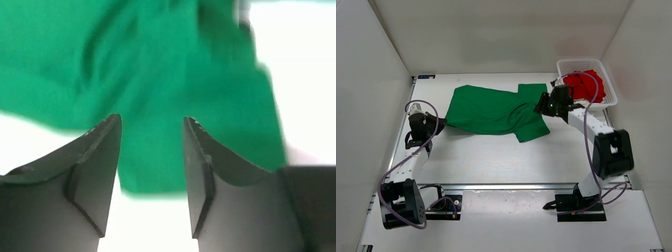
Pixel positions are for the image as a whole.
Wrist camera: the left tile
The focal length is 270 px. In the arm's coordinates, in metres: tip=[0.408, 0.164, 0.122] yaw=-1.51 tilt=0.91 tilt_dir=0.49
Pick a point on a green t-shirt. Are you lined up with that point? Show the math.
Green t-shirt: pixel (113, 6)
Spot straight below the gripper: (212, 103)
Gap right in the picture ≈ -0.105 m
Gap up in the picture ≈ 0.095 m
Picture right, in the arm's axes = (cos(yaw), sin(yaw)) = (cos(-1.51), sin(-1.51)) = (0.061, -0.998)
Picture up, in the arm's axes = (-sin(yaw), cos(yaw)) = (0.998, 0.061)
Move = gap right × picture right + gap up × picture up = -0.105 × (0.061, -0.998) + 0.095 × (0.998, 0.061) = (0.088, 0.111) m
Goal = tip + move = (0.408, 0.164) + (0.088, 0.111) = (0.496, 0.275) m
Length of the move = √(0.088² + 0.111²) = 0.142 m
Lined up (within 0.02 m)? 0.142 ≥ 0.02, so no
